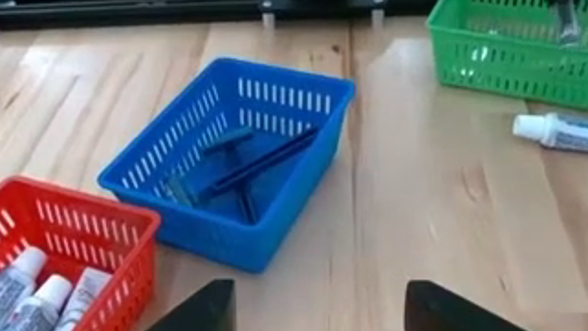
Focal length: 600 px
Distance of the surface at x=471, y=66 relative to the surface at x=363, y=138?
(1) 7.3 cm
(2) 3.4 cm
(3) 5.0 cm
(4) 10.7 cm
4

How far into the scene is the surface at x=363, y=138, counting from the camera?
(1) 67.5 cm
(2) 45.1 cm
2

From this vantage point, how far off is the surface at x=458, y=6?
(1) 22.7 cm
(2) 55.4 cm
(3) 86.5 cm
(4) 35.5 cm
2

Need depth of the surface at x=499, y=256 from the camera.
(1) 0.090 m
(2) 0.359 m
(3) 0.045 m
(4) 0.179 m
2

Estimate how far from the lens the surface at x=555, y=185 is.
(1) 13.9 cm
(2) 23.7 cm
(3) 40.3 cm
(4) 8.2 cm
3

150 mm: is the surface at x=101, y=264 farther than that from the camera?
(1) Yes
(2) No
1

